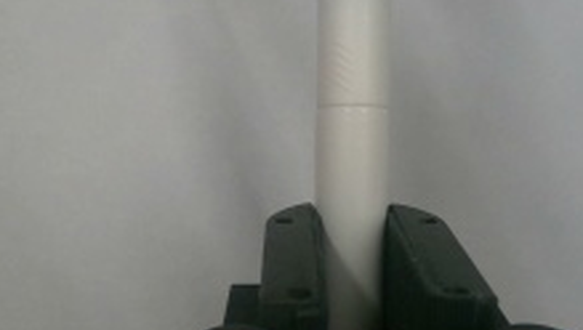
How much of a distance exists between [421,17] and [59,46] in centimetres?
9.5

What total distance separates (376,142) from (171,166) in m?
0.074

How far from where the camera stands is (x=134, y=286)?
14.1 centimetres

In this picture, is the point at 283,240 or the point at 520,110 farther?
the point at 520,110

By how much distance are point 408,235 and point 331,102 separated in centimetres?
2.3

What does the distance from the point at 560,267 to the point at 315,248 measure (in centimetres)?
9.5

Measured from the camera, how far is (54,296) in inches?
5.49

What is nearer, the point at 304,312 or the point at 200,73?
the point at 304,312

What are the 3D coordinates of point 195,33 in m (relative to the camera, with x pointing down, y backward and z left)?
(-0.034, -0.154, 0.025)

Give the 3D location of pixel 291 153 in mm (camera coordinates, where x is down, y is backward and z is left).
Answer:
(-3, -150, 0)

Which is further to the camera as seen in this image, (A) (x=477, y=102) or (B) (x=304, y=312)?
(A) (x=477, y=102)

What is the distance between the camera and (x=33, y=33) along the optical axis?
0.495ft

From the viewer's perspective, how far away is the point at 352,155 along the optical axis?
0.087m

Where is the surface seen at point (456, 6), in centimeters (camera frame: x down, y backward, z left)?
(-4.2, -16.0, -4.4)

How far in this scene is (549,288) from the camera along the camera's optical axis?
148 mm

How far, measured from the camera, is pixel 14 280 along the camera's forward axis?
14.0 centimetres

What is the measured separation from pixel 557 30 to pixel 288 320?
0.130 m

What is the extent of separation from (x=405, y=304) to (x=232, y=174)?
0.251 ft

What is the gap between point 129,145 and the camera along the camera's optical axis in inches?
5.80

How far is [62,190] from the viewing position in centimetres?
14.4

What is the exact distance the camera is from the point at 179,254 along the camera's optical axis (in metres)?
0.143
